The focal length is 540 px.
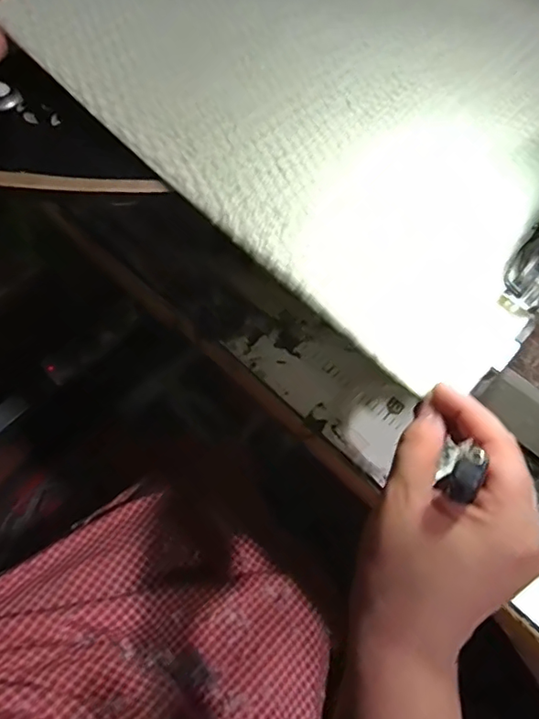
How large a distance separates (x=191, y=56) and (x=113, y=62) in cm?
5.1

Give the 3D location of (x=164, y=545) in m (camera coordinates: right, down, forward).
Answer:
(-0.102, 0.173, 0.523)

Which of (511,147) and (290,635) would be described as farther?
(290,635)

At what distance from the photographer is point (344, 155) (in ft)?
1.078

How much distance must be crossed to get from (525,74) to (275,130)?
7.43 inches

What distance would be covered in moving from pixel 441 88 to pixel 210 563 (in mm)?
450

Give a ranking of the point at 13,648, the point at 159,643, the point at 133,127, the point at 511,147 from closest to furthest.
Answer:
the point at 133,127, the point at 511,147, the point at 13,648, the point at 159,643

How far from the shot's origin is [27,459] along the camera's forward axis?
103.8 cm

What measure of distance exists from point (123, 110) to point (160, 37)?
69mm

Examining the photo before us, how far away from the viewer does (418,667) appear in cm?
23.6

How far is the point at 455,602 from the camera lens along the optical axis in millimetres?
235

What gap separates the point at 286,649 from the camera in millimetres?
508

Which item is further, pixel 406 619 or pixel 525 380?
pixel 525 380

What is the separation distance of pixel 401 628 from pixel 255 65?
0.328 metres

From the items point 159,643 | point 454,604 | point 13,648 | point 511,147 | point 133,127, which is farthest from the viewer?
point 159,643

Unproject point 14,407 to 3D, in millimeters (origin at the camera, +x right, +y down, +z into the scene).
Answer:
(-421, 75, 878)

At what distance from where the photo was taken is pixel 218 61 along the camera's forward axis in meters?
0.339

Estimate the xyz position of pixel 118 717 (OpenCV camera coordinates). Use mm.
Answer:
(-105, 243, 386)

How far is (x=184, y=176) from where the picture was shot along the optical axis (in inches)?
12.08

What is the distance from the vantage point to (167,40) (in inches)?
13.41

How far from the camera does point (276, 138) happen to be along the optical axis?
32.6cm

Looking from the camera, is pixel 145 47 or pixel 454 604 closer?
pixel 454 604

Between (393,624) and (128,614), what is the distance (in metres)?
0.315
